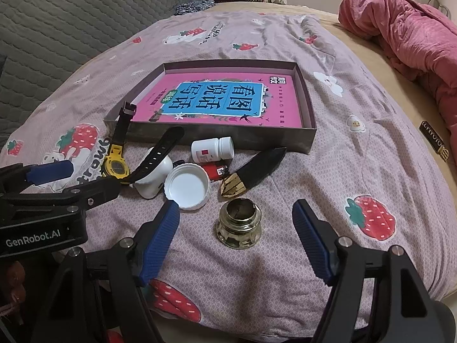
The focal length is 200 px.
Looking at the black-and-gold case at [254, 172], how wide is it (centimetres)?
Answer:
2.7 cm
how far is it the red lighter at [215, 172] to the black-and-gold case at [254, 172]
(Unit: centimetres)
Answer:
4.6 cm
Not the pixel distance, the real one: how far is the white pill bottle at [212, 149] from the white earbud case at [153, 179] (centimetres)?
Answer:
7.5 cm
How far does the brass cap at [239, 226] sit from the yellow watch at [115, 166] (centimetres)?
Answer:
17.5 cm
